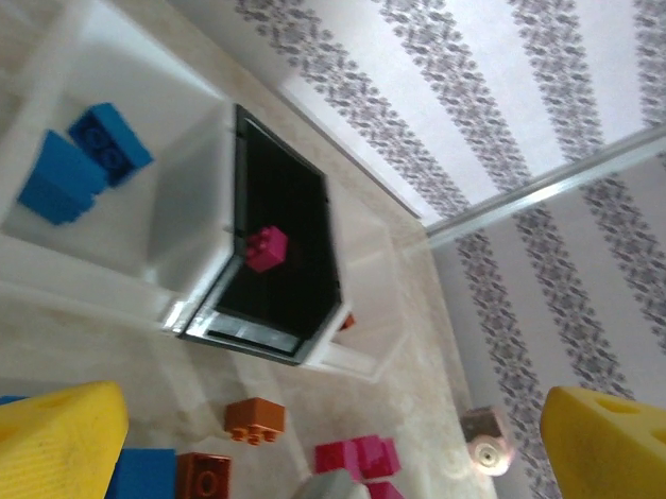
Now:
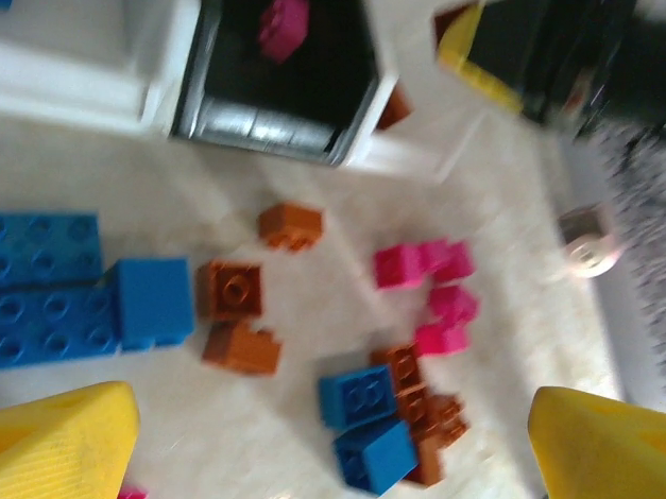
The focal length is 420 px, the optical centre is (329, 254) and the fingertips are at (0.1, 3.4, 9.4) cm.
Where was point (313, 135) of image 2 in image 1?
[285, 340]
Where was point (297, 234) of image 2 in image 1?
[265, 427]
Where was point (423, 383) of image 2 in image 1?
out of view
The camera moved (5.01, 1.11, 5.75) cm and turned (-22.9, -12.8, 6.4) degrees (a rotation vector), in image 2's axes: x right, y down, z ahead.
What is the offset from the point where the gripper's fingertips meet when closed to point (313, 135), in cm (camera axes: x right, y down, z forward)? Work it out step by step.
Same point in image 1: (285, 340)
Lens distortion: small
With the camera's turn undone = (285, 340) rotated by (22.9, 12.8, -6.4) degrees = (381, 169)
Parallax in x = 381 − 313 = 68 px
Pixels from centre = 381 − 329 = 52 px
Depth = (focal length × move right − pixels from centre × move ahead) ÷ parallax = (420 × 5.01 − 52 × 5.75) ÷ 68 = (2104.2 − 299) ÷ 68 = 1805.2 ÷ 68 = 26.5 cm
Right of the camera = (x − centre x) × depth ÷ focal length = (313 − 329) × 26.5 ÷ 420 = -1.0 cm
Down from the camera = (y − centre y) × depth ÷ focal length = (135 − 254) × 26.5 ÷ 420 = -7.5 cm
Offset = (right, down, depth) − fingertips = (-1.0, -7.5, 26.5) − (0.1, 3.4, 9.4) = (-1.1, -10.9, 17.1) cm
Between the fingers? no
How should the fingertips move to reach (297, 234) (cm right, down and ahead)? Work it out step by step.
Same point in image 1: (265, 427)
Lens distortion: small
With the camera's turn undone = (265, 427) rotated by (22.9, 12.8, -6.4) degrees = (371, 250)
Parallax in x = 371 − 297 = 74 px
Pixels from centre = 371 − 329 = 42 px
Depth = (focal length × move right − pixels from centre × move ahead) ÷ parallax = (420 × 5.01 − 42 × 5.75) ÷ 74 = (2104.2 − 241.5) ÷ 74 = 1862.7 ÷ 74 = 25.2 cm
Right of the camera = (x − centre x) × depth ÷ focal length = (297 − 329) × 25.2 ÷ 420 = -1.9 cm
Down from the camera = (y − centre y) × depth ÷ focal length = (234 − 254) × 25.2 ÷ 420 = -1.2 cm
Offset = (right, down, depth) − fingertips = (-1.9, -1.2, 25.2) − (0.1, 3.4, 9.4) = (-2.0, -4.6, 15.8) cm
Between the fingers? no
